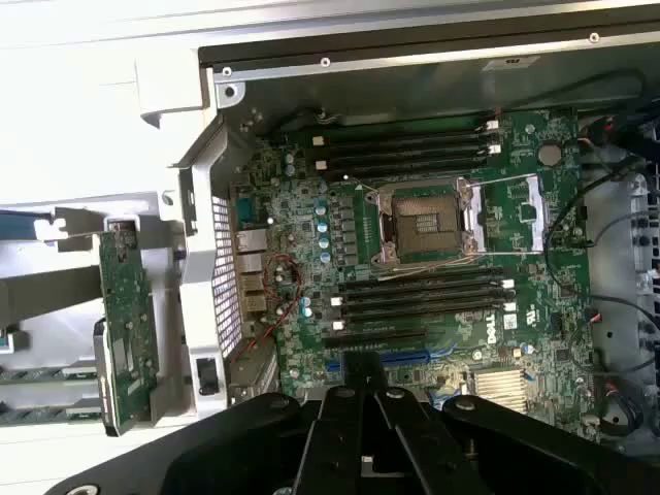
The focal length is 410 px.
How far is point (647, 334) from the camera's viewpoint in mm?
368

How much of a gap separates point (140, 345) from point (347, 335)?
6.90 inches

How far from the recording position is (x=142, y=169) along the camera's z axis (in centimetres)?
37.3

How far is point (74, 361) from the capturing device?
371 millimetres

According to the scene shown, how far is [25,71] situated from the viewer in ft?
1.21

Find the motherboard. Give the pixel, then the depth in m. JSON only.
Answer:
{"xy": [308, 278], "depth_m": 0.361}

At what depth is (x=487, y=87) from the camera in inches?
11.10

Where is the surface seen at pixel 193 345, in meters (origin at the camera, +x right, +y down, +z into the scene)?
(-0.071, 0.049, 0.210)

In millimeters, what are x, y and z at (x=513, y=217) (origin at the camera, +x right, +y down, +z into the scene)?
(164, -31, 362)

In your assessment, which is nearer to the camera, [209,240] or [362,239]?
[209,240]

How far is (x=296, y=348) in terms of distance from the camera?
0.36 m

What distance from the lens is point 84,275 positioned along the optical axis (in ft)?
1.13

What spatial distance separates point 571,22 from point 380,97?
0.12m

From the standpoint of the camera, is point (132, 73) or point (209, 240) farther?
point (132, 73)

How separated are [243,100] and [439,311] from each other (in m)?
0.25

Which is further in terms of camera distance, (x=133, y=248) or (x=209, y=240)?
(x=133, y=248)

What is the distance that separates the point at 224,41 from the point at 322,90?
0.18 metres

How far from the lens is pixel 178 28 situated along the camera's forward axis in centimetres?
36.8
